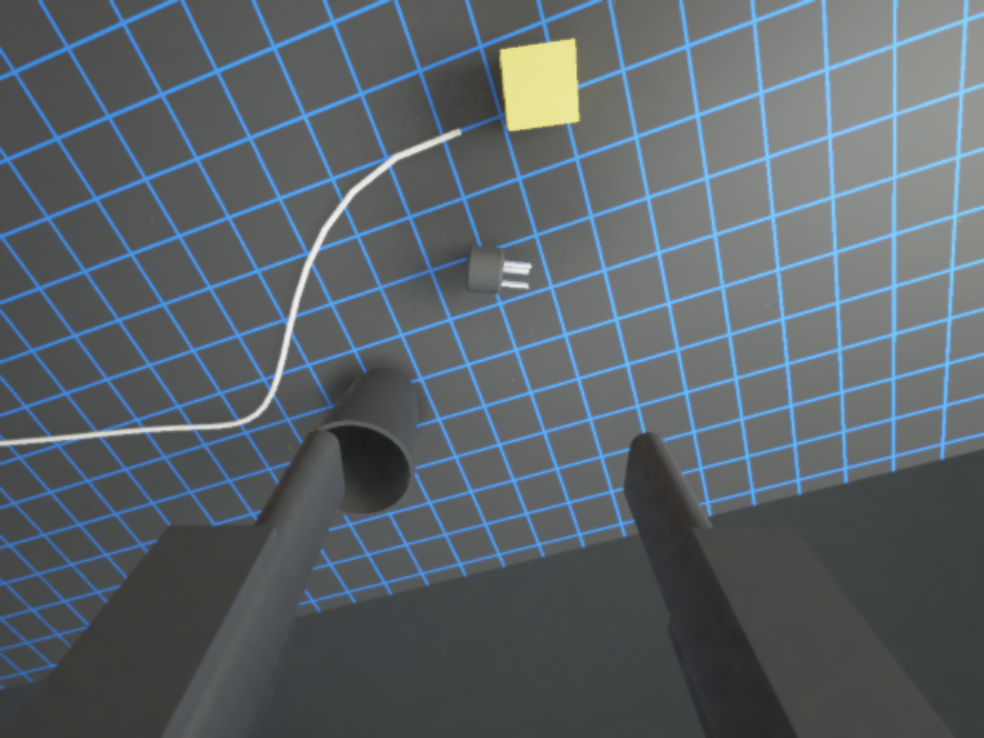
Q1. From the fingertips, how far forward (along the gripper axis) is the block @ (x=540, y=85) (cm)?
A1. Roughly 19.2 cm.

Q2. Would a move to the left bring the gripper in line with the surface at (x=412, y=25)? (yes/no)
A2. Yes

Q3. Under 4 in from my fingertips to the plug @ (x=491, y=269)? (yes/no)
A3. No

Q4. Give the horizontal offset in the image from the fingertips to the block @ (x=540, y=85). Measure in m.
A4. Just about 0.028 m to the right.

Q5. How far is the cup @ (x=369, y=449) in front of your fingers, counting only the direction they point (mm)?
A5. Roughly 200 mm ahead of the tips.

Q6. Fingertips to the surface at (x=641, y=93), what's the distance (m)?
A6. The fingertips are 0.265 m from the surface at (x=641, y=93).

